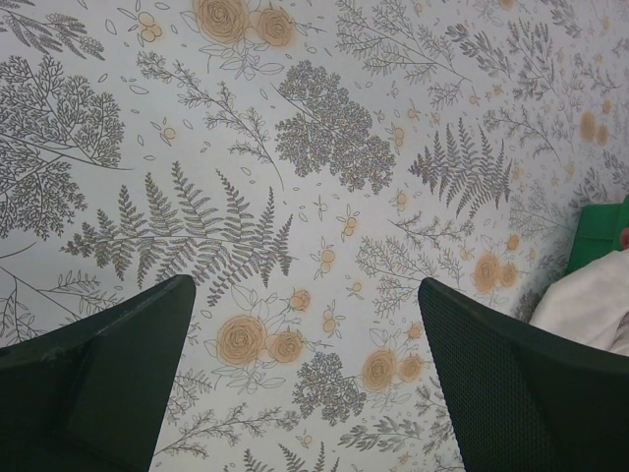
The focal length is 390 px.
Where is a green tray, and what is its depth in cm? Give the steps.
Position in the image: (603, 221)
Endpoints: (577, 229), (619, 240)
Size in pixels = sqrt((619 - 577)**2 + (240 - 229)**2) = 43 px
Real size ~ 5.4 cm
Depth = focal length * real size / size in pixels = 390 * 5.4 / 43 = 49.0 cm
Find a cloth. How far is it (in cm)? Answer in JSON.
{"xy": [584, 307], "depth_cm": 43.8}
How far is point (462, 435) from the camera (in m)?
0.107
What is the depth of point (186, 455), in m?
0.284
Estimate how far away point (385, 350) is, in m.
0.369
